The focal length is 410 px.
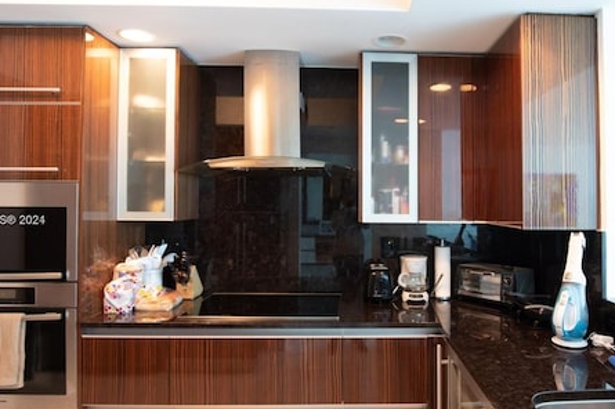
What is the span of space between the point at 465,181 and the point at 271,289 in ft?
4.04

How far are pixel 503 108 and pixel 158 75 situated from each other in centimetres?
168

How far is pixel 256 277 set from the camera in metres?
2.39

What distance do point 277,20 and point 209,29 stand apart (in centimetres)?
33

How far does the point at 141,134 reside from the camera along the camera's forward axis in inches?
83.1

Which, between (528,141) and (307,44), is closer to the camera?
(528,141)

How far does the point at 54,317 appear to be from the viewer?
69.4 inches

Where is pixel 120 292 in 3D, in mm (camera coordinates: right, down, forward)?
(-862, 408, 1876)

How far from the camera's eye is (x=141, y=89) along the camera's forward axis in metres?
2.11

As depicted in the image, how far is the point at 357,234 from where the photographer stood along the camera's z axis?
7.85 feet

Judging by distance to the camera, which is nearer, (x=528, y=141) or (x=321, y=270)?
(x=528, y=141)

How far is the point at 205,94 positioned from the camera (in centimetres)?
241

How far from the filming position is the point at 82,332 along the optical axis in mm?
1771

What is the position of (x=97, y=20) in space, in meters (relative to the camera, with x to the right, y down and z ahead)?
(-0.90, -0.79, 1.80)

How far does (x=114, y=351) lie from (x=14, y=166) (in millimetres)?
922

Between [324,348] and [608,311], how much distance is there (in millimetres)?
1161

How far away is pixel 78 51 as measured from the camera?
1839 mm

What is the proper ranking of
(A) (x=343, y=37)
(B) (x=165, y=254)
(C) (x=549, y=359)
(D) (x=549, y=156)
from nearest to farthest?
(C) (x=549, y=359) < (D) (x=549, y=156) < (A) (x=343, y=37) < (B) (x=165, y=254)

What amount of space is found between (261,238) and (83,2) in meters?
1.40

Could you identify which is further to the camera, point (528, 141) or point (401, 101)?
point (401, 101)

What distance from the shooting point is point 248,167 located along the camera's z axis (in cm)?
205

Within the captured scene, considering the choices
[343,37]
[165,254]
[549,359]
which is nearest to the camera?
[549,359]

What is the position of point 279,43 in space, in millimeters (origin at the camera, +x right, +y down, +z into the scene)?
(-136, -790, 2044)
